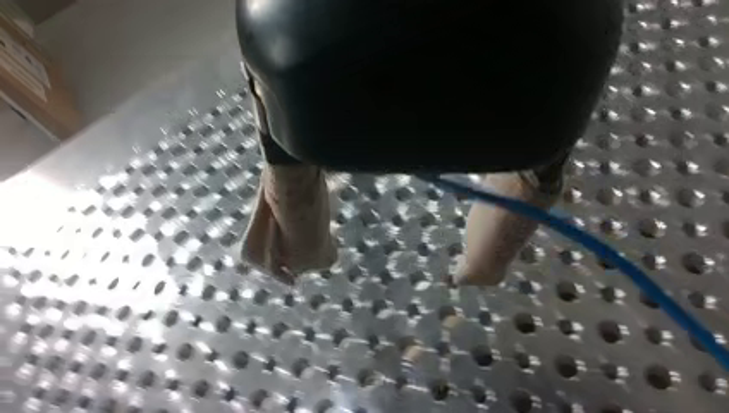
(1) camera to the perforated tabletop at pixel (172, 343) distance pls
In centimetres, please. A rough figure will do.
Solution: Roughly 23 centimetres.
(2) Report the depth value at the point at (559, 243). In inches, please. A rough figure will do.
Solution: Roughly 8 inches.
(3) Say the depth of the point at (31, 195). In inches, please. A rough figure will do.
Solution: Roughly 13 inches.
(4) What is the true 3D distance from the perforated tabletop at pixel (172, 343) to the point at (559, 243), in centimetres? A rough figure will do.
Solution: Roughly 17 centimetres.
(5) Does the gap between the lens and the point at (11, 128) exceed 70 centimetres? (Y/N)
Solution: Y.
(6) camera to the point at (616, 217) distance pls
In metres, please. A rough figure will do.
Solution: Roughly 0.20 metres.
